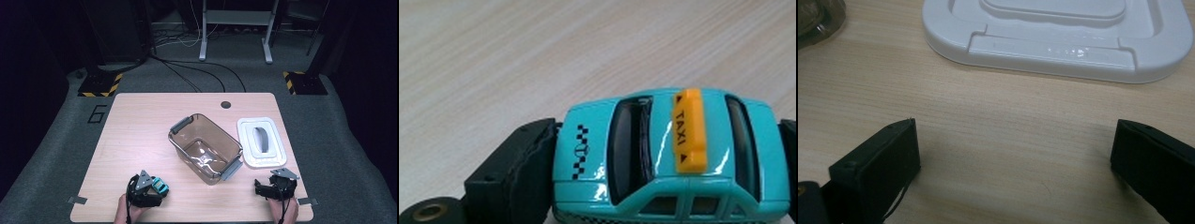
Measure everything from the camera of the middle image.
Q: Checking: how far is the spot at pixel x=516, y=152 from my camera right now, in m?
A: 0.076 meters.
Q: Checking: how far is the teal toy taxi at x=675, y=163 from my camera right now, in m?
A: 0.071 meters.
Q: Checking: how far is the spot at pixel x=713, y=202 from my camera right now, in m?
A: 0.071 meters.
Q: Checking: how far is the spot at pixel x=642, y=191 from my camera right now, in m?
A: 0.072 meters.
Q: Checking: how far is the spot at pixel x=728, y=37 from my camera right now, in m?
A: 0.142 meters.
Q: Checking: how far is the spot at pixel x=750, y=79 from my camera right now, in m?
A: 0.130 meters.
